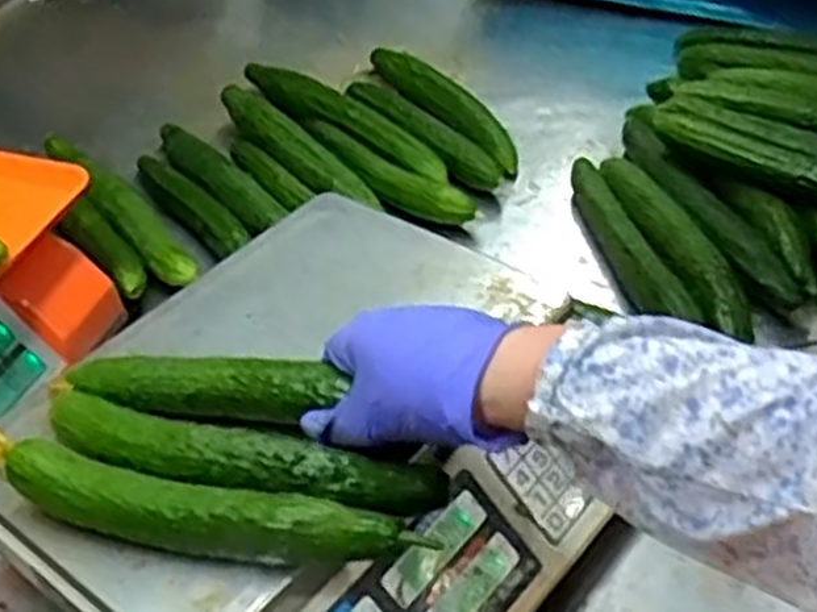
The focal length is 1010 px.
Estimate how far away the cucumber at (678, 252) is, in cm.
82.6
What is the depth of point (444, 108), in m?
0.999
